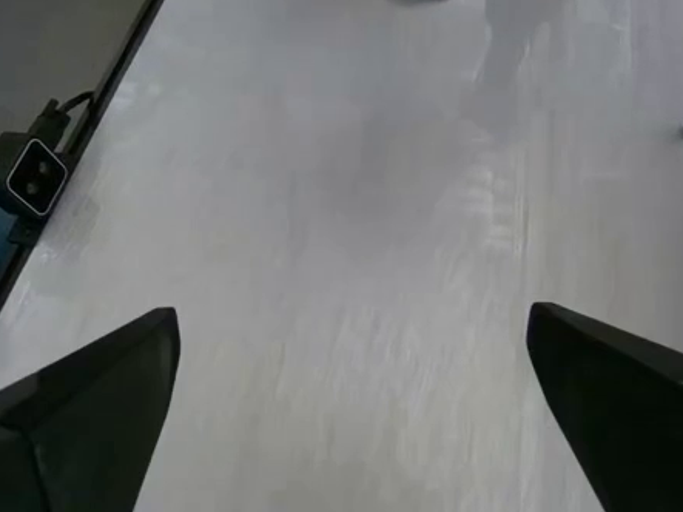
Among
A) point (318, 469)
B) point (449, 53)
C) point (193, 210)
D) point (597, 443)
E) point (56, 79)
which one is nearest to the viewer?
point (597, 443)

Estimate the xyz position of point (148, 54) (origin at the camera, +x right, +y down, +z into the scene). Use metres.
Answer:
(-0.175, -0.182, 0.437)

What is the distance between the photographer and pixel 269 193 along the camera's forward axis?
37.3cm

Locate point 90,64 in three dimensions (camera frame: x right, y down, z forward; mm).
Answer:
(-734, -561, 1395)

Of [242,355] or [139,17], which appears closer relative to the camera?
[242,355]

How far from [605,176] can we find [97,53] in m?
1.484

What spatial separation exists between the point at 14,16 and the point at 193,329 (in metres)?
1.716

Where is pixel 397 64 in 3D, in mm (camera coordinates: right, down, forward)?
(47, -163, 425)

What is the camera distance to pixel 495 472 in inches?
11.51

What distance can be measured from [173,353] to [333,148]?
30.8 centimetres

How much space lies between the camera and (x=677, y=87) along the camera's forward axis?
0.409 meters

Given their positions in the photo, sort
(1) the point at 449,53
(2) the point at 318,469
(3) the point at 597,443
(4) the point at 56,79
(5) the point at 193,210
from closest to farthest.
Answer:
(3) the point at 597,443
(2) the point at 318,469
(5) the point at 193,210
(1) the point at 449,53
(4) the point at 56,79

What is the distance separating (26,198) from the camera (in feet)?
1.082

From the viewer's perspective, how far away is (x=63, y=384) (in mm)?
67

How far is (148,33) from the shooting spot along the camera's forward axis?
0.450 m

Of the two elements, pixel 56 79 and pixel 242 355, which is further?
pixel 56 79

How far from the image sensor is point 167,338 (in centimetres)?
9.4

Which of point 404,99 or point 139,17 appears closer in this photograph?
point 404,99

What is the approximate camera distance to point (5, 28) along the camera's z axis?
1482mm

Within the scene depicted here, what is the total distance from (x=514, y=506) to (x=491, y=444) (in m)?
0.033

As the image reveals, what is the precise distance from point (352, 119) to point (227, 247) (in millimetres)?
145

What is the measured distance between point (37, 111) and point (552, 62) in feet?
4.538

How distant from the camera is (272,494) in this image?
0.288 m
